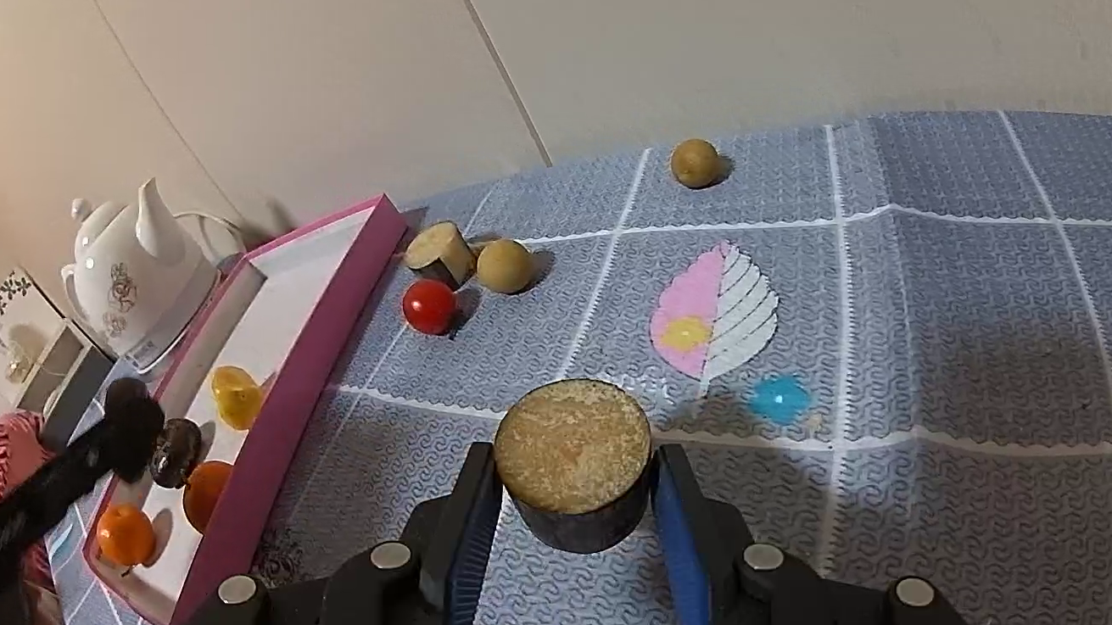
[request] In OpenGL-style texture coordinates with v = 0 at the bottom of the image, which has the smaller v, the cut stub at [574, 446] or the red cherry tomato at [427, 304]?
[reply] the cut stub
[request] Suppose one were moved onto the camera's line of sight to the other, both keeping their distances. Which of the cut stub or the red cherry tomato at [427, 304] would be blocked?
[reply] the red cherry tomato
